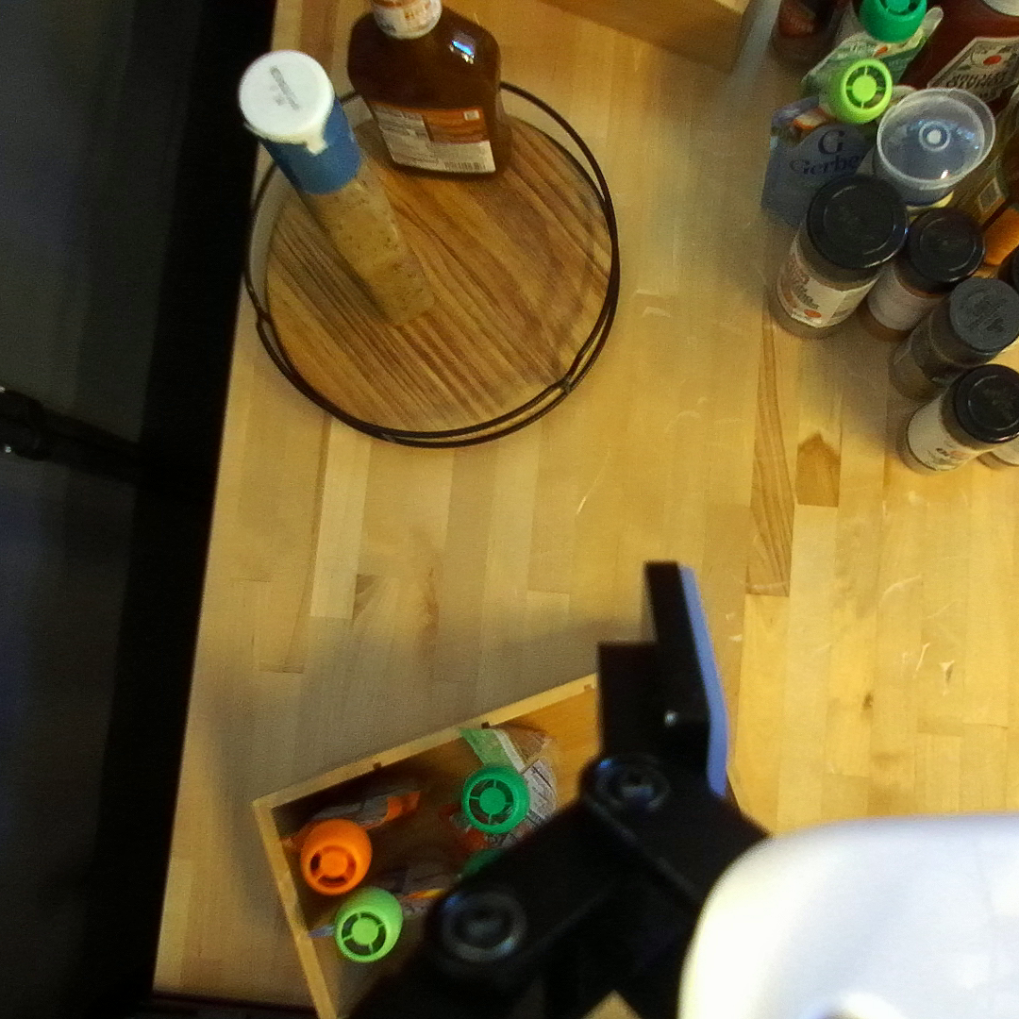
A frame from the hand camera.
> Looking from the camera, where would a wedge on the black-lidded jar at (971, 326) stop it from drifting sideways into the brown bottle at (424, 61), right or left?
left
> If a cursor moved straight across the picture from right to left, would it pass the black-lidded jar before the brown bottle at (424, 61)?
yes
